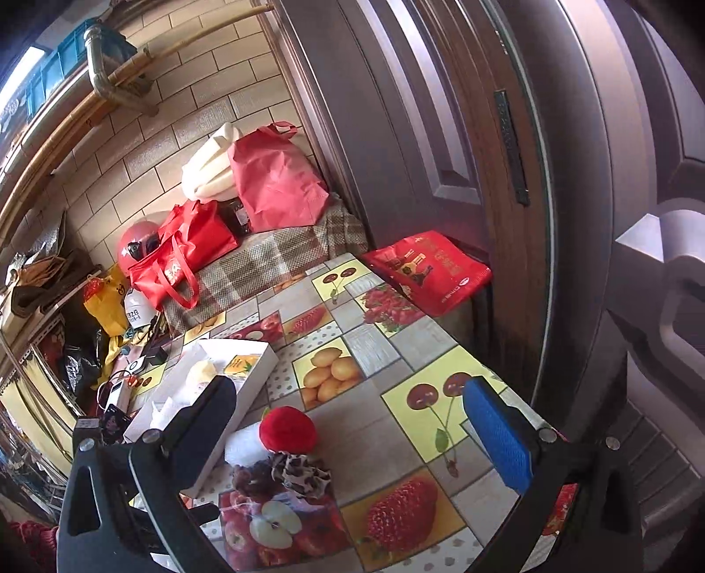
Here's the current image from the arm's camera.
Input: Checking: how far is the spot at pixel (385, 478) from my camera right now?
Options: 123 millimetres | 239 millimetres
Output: 239 millimetres
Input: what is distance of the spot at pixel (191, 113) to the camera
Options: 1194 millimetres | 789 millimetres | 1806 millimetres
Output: 789 millimetres
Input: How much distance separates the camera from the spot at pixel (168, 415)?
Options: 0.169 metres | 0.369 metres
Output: 0.369 metres
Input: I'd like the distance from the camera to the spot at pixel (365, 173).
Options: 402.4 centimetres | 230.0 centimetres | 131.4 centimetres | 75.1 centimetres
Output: 75.1 centimetres
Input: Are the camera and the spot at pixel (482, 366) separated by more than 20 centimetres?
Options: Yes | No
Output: Yes
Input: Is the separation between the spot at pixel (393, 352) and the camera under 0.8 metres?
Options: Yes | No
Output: Yes
